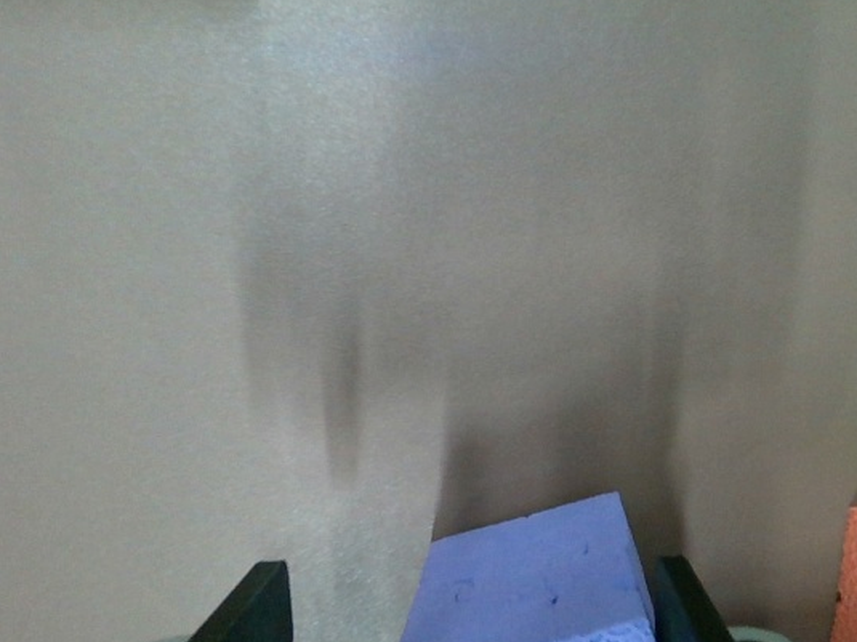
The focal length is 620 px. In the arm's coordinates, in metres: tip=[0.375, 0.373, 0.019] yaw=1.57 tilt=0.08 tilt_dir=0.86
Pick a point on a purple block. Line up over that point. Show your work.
Purple block: pixel (531, 626)
Going straight down, the gripper lands at: (474, 567)
Error right in the picture ≈ 0.012 m
Error up in the picture ≈ 0.002 m
Picture right, in the arm's axes = (cos(yaw), sin(yaw)) = (cos(1.57), sin(1.57)) = (0.001, 1.000)
Picture up, in the arm's axes = (-sin(yaw), cos(yaw)) = (-1.000, 0.001)
Move = error right × picture right + error up × picture up = 0.012 × (0.001, 1.000) + 0.002 × (-1.000, 0.001) = (-0.002, 0.012) m
New position = tip + move = (0.375, 0.373) + (-0.002, 0.012) = (0.373, 0.385) m
Length of the move = √((-0.002)² + 0.012²) = 0.012 m
Lined up to begin with (within 0.02 m)? 0.012 < 0.02, so yes
